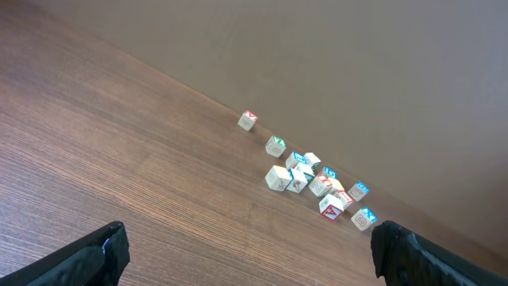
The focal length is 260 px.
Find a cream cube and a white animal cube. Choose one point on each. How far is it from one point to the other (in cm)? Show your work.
Cream cube: pixel (330, 203), depth ≈ 44.9 cm
White animal cube: pixel (278, 178), depth ≈ 43.7 cm
Offset across the image ≈ 10.4 cm
Depth offset = 44.9 − 43.7 = 1.2 cm
Straight-line distance = √(offset across the image² + depth offset²) = √(10.4² + 1.2²) = 10.5 cm
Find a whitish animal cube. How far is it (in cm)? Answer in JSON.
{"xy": [248, 119], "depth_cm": 56.3}
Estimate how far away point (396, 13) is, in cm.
50.7
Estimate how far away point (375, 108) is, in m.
0.603
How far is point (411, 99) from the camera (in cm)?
58.6
